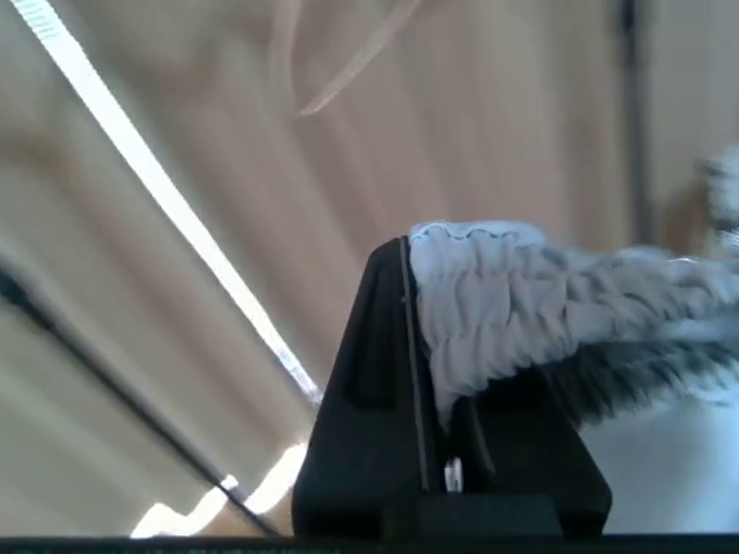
- Is it pixel (256, 494) or pixel (427, 66) that's farther from the camera? Answer in a sentence.
- Measured from the camera, the farther of pixel (256, 494) and pixel (427, 66) is pixel (256, 494).
- Is it pixel (85, 203) or pixel (531, 213) that's farther from the camera? Answer in a sentence.
- Measured from the camera, the farther of pixel (85, 203) and pixel (531, 213) is pixel (531, 213).
- Is it pixel (26, 230) or pixel (131, 442) that's farther from the camera? Answer in a sentence.
- Measured from the camera, the farther of pixel (26, 230) and pixel (131, 442) is pixel (131, 442).
- What depth would a depth sensor at the camera report for pixel (103, 517)? Answer in centimeters. Roughly is fine. Answer in a sentence.
- The distance from the camera to pixel (103, 517) is 119 centimetres.
